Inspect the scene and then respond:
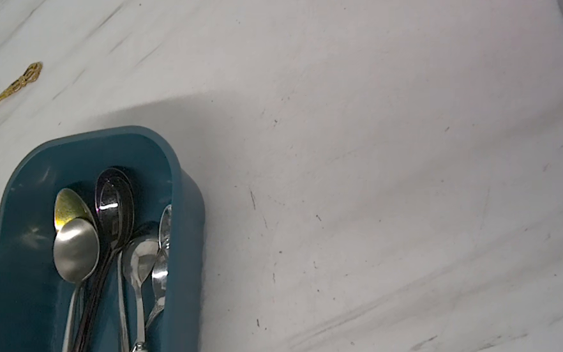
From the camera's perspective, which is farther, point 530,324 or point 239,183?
point 239,183

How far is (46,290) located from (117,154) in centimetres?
12.6

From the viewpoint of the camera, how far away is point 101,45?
0.43 meters

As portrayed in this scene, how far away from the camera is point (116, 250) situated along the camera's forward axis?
0.33 m

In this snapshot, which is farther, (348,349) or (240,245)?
(240,245)

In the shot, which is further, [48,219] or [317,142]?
[48,219]

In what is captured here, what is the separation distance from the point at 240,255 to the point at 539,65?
8.67 inches

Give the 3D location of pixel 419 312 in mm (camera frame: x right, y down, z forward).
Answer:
(83, 80, 267)

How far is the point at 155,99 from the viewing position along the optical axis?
0.39 m

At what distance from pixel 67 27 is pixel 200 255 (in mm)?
296

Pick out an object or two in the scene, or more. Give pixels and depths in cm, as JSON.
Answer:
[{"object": "teal storage box", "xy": [12, 327], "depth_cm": 30.0}]

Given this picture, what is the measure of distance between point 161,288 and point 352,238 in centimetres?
14.3

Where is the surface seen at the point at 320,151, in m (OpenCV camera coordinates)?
(0.025, -0.014, 0.321)

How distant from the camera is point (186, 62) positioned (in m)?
0.39

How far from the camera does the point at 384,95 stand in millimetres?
321

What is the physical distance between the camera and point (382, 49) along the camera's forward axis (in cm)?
33.3

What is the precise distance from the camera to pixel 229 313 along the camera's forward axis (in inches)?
11.86

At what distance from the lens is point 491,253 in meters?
0.27
